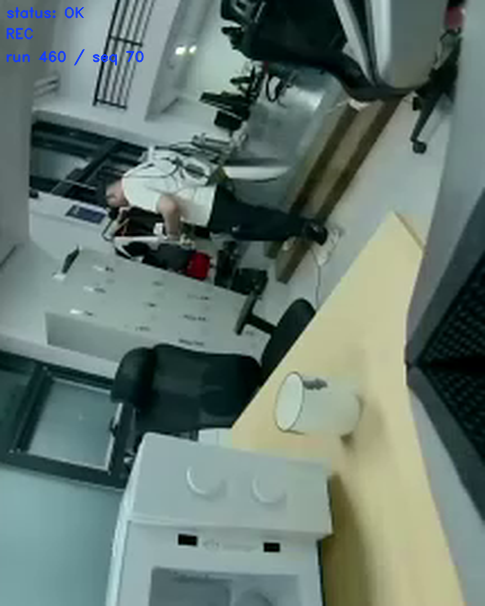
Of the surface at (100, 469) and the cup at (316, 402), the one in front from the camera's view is the cup at (316, 402).
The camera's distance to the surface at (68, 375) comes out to 2.5 m.
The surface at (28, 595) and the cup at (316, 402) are 2.3 m apart.
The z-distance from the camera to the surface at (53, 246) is 3.1 m.
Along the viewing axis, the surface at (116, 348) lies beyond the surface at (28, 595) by 1.0 m.
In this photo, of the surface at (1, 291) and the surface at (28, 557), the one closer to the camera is the surface at (28, 557).
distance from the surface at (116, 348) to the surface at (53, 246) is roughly 1.5 m
